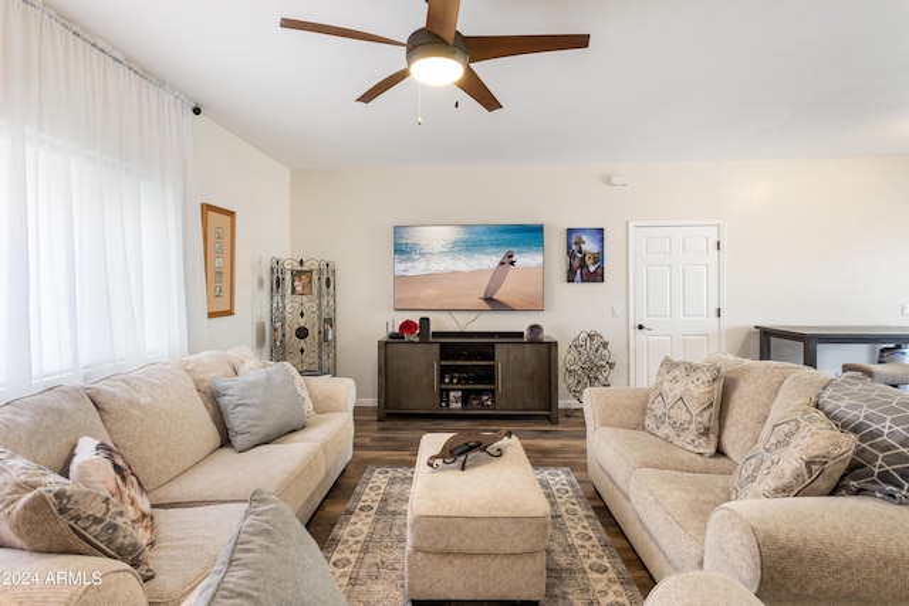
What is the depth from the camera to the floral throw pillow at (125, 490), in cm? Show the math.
Edges: (73, 452), (155, 526)
True size across the line of sight ≈ 37.0 cm
Size in the image = √((155 − 73)² + (526 − 452)²) = 110 px
Focal length ≈ 400 px
Distance from the camera = focal length × true size ÷ size in the image = 400 × 37.0 ÷ 110 = 134.5 cm
